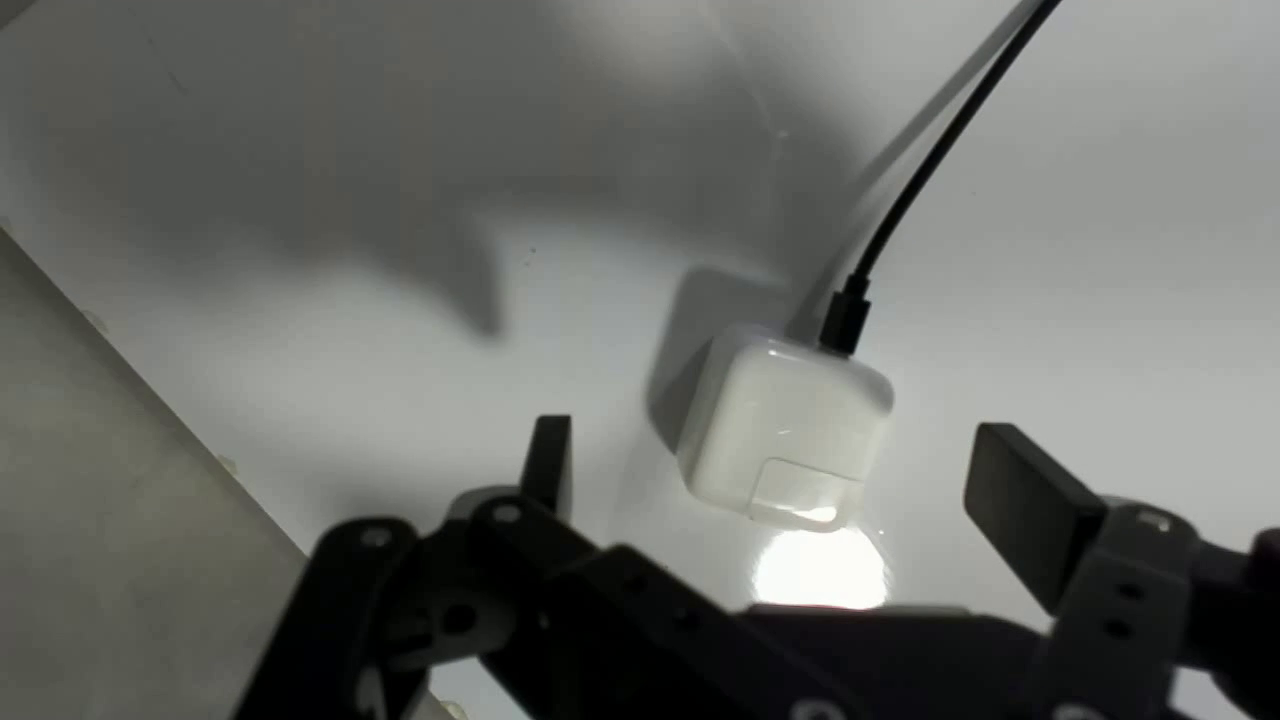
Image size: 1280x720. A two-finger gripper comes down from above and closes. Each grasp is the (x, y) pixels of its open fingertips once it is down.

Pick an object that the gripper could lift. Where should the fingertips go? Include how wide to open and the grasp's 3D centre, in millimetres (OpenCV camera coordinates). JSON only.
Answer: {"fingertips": [[629, 385], [904, 444]], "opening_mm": 80, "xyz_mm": [35, 14, 203]}

